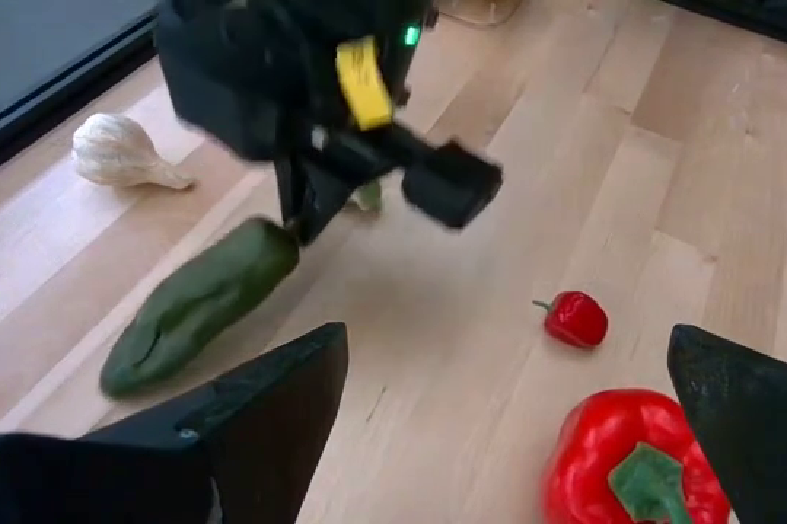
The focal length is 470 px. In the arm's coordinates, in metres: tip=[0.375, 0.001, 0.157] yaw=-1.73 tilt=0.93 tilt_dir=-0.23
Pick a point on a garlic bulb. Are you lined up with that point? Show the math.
Garlic bulb: pixel (117, 159)
Where the gripper would land if lowered straight down: (459, 473)
Gap right in the image ≈ -0.221 m
Gap up in the image ≈ 0.175 m
Image right, in the arm's axes = (cos(yaw), sin(yaw)) = (cos(-1.73), sin(-1.73)) = (-0.159, -0.987)
Image up, in the arm's axes = (-sin(yaw), cos(yaw)) = (0.987, -0.159)
Move = gap right · image right + gap up · image up = -0.221 · (-0.159, -0.987) + 0.175 · (0.987, -0.159) = (0.208, 0.190) m
Goal = tip + move = (0.375, 0.001) + (0.208, 0.190) = (0.583, 0.191) m
Length of the move = √(0.208² + 0.190²) = 0.282 m
Lined up (within 0.02 m)? 0.282 ≥ 0.02, so no
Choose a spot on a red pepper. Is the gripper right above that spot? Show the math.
Red pepper: pixel (576, 319)
Where the gripper would land if lowered straight down: (459, 473)
Gap right in the image ≈ 0.067 m
Gap up in the image ≈ 0.081 m
Image right, in the arm's axes = (cos(yaw), sin(yaw)) = (cos(-1.73), sin(-1.73)) = (-0.159, -0.987)
Image up, in the arm's axes = (-sin(yaw), cos(yaw)) = (0.987, -0.159)
Move = gap right · image right + gap up · image up = 0.067 · (-0.159, -0.987) + 0.081 · (0.987, -0.159) = (0.069, -0.079) m
Goal = tip + move = (0.375, 0.001) + (0.069, -0.079) = (0.444, -0.078) m
Length of the move = √(0.069² + (-0.079)²) = 0.105 m
Lined up (within 0.02 m)? 0.105 ≥ 0.02, so no
